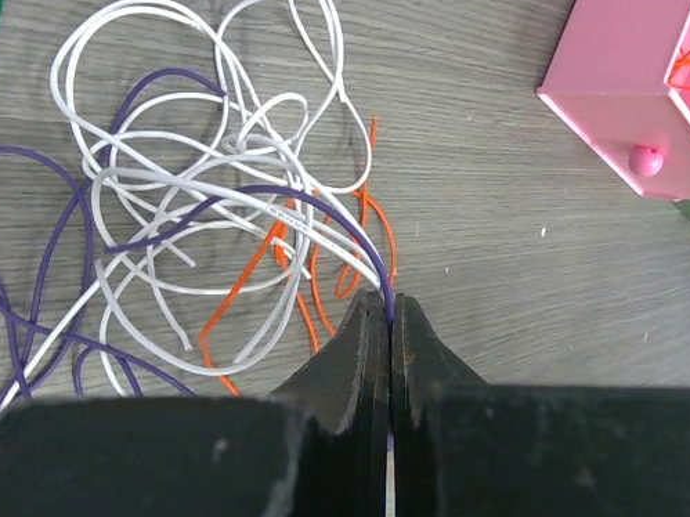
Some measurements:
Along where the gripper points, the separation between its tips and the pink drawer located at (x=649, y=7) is 172 mm.
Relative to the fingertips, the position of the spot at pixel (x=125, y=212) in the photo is higher.
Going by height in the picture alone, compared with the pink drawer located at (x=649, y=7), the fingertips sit lower.
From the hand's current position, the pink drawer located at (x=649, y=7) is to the right.
